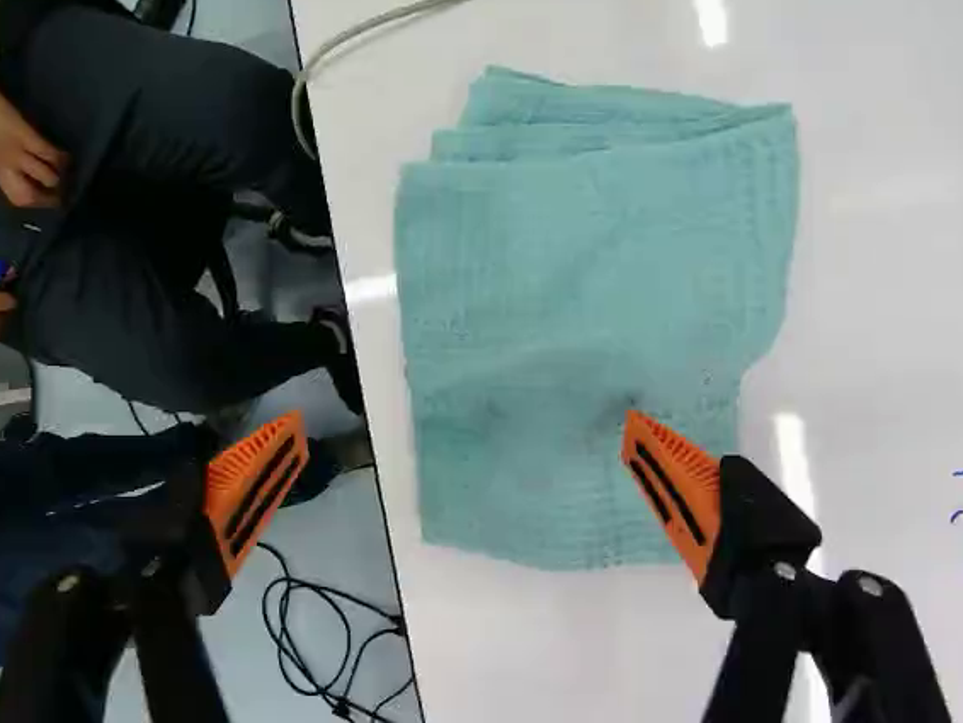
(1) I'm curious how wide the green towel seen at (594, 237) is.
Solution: 180 mm
